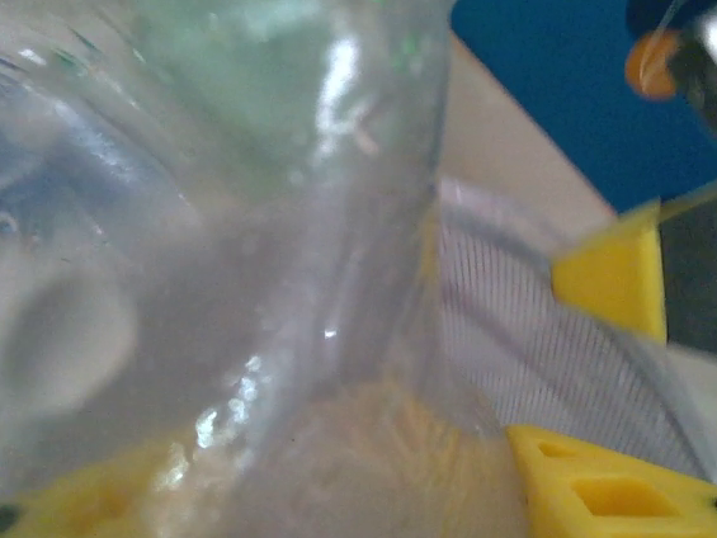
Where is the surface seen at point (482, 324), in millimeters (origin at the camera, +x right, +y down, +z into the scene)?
(68, 30, 274)

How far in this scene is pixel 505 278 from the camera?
257 mm

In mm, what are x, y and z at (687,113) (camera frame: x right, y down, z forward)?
(328, -155, 490)

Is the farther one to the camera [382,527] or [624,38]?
[624,38]

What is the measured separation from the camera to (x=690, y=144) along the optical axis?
1.633ft

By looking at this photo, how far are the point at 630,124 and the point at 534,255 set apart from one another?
1.243ft

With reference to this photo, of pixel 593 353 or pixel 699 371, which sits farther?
pixel 699 371

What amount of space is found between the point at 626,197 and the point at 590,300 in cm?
47.1

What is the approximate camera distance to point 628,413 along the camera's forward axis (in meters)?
0.234

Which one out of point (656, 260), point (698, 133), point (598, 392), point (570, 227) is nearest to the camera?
point (656, 260)

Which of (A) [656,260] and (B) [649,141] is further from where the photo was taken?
(B) [649,141]

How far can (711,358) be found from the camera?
13.9cm

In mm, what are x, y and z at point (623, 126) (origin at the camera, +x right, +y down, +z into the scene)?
(287, -155, 534)

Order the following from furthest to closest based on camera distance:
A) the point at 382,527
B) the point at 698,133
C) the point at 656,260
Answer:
the point at 698,133 > the point at 656,260 > the point at 382,527

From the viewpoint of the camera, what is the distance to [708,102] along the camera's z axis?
200 millimetres

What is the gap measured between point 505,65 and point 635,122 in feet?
0.535

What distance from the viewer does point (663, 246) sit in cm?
14.1

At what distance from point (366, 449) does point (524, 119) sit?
602 mm

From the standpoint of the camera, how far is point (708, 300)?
13.7 centimetres

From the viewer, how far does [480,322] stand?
27.4 centimetres

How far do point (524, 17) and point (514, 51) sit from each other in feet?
0.123

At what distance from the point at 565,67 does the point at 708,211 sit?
484mm

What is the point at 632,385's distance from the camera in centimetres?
23.2
